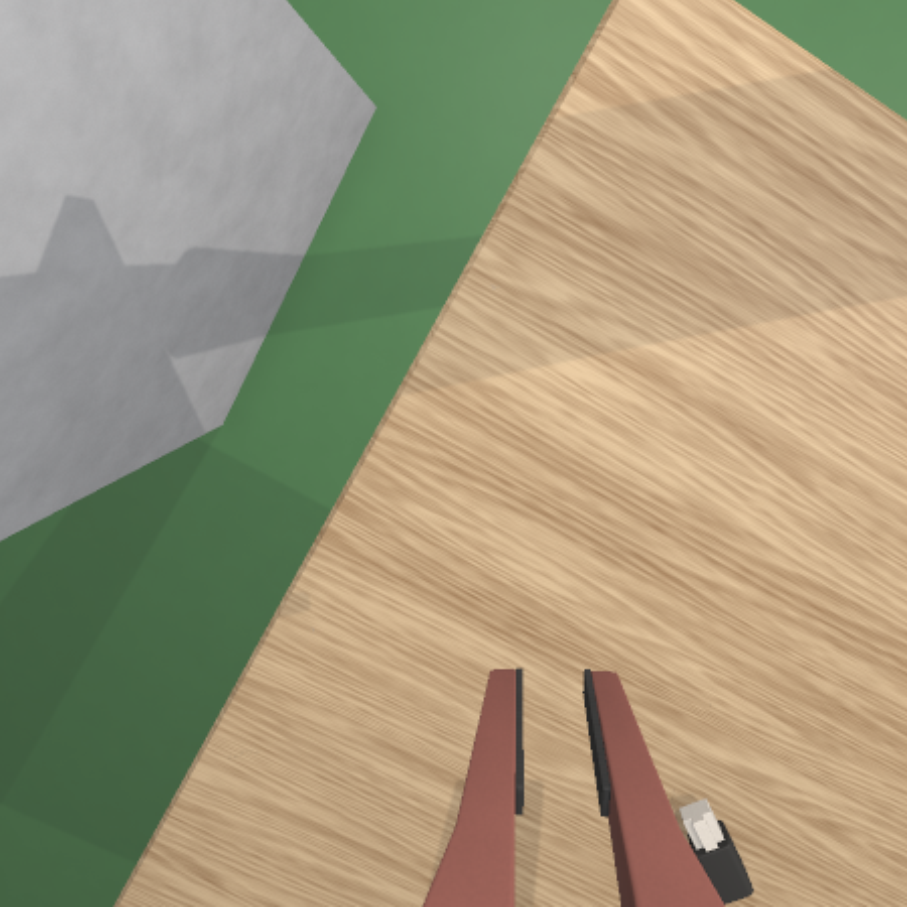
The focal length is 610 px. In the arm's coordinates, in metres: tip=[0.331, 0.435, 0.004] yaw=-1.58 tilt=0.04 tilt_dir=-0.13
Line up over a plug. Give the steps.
Plug: pixel (716, 851)
Spot straight below the gripper: (541, 553)
Offset right in the picture ≈ 0.070 m
Offset up in the picture ≈ -0.120 m
Picture right, in the arm's axes = (cos(yaw), sin(yaw)) = (cos(-1.58), sin(-1.58)) = (-0.009, -1.000)
Picture up, in the arm's axes = (-sin(yaw), cos(yaw)) = (1.000, -0.009)
Move = offset right × picture right + offset up × picture up = 0.070 × (-0.009, -1.000) + (-0.120) × (1.000, -0.009) = (-0.121, -0.069) m
Target = tip + move = (0.331, 0.435) + (-0.121, -0.069) = (0.210, 0.366) m
Distance to move = √((-0.121)² + (-0.069)²) = 0.139 m
Lined up to begin with (within 0.02 m)? 0.139 ≥ 0.02, so no
